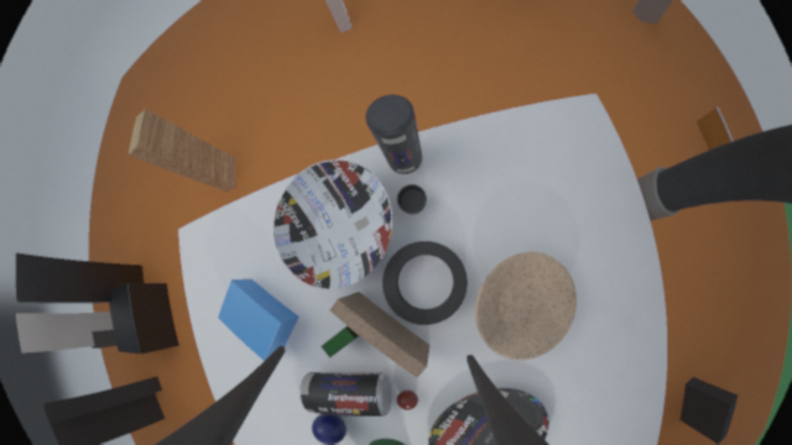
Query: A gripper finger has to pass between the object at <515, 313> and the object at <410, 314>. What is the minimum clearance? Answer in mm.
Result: About 19 mm.
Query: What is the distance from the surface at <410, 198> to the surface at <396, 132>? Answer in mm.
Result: About 131 mm.
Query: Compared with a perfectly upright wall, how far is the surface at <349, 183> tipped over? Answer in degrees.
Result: About 47 deg.
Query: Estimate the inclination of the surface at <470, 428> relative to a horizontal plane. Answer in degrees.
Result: About 0 deg.
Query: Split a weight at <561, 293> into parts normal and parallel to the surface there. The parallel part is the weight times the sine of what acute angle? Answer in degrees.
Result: About 41 deg.
